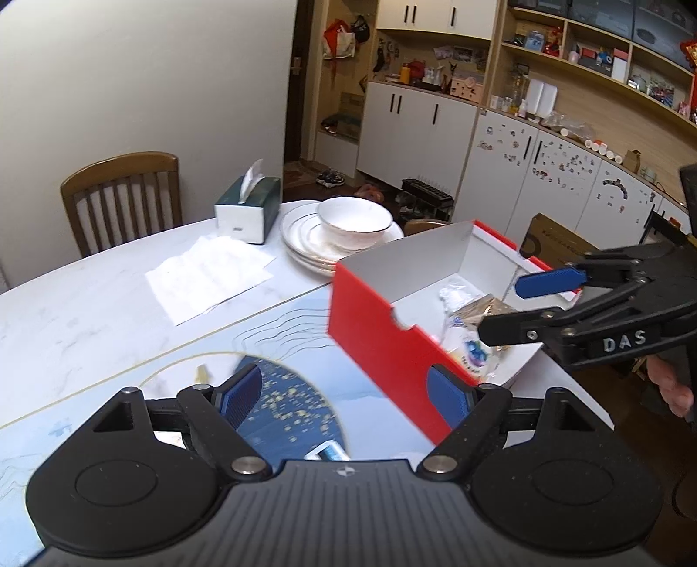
Input: I'd like to know the distance between the spot at (x=438, y=150) and the spot at (x=427, y=61).
(a) 0.9 metres (b) 0.3 metres (c) 1.5 metres (d) 0.5 metres
Output: (a) 0.9 metres
Input: What's the range from the camera to the spot at (x=427, y=61)?
(a) 4.8 metres (b) 2.1 metres (c) 3.2 metres
Output: (b) 2.1 metres
Input: Could you check if the spot at (x=218, y=250) is closer to the camera than 0.34 metres?
(a) Yes (b) No
Output: (b) No
Input: Let me know the depth of the spot at (x=323, y=87).
(a) 1.5 metres (b) 2.7 metres
Output: (b) 2.7 metres
